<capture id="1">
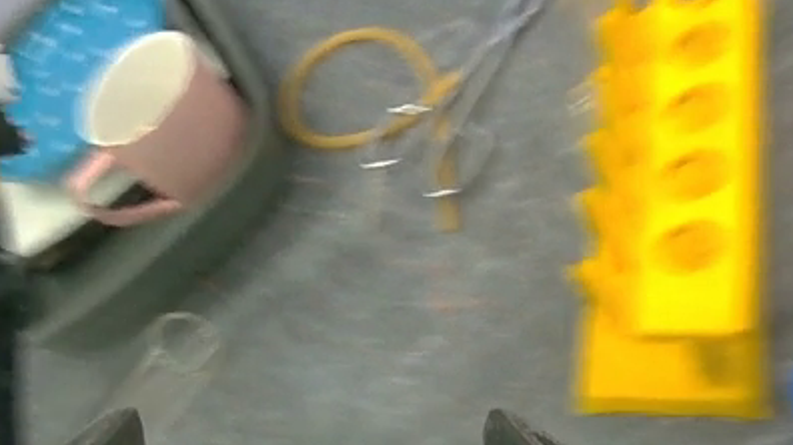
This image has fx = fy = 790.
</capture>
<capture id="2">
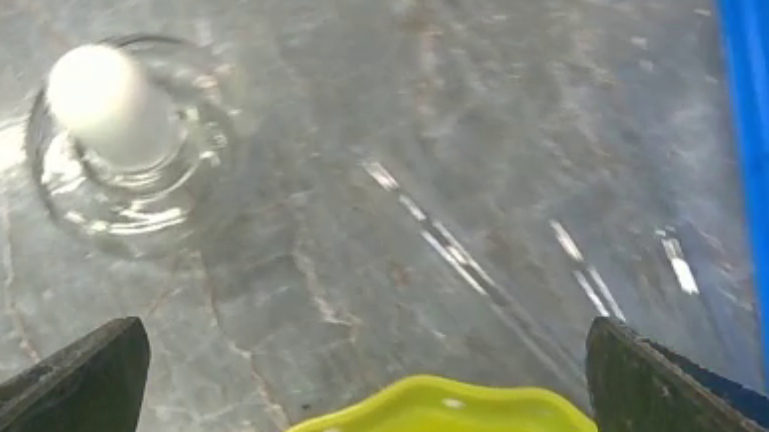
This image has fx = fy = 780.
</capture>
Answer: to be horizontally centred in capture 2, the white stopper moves right.
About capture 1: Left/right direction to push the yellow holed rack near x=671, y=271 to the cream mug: left.
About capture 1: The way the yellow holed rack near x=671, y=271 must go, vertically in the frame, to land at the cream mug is up.
